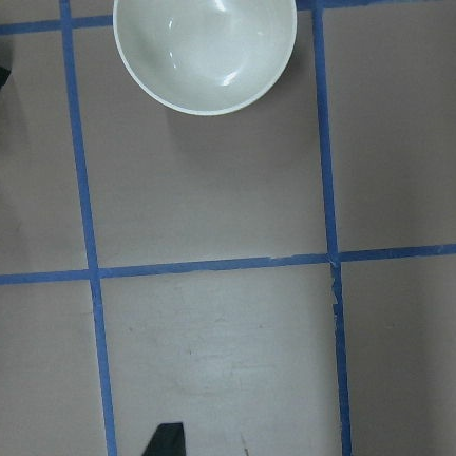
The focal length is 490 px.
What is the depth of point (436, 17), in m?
0.459
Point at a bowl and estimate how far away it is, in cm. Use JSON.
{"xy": [205, 57], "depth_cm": 46.5}
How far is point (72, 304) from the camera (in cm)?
48.9
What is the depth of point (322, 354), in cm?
49.2
